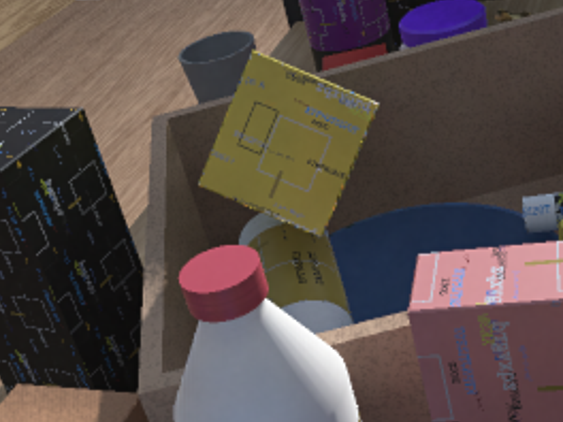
Seen from the camera, the spot at pixel (197,235) lies at a depth of 27.3in.
The spot at pixel (84,250) lies at roughly 22.1in from the camera.
Between the spot at pixel (515,118) and the spot at pixel (286,391), the greater distance from the camera belongs to the spot at pixel (515,118).
Depth comparison of the spot at pixel (129,201) and the spot at pixel (433,71): the farther is the spot at pixel (129,201).
The distance from the camera to the spot at pixel (22,273) is 21.6in.
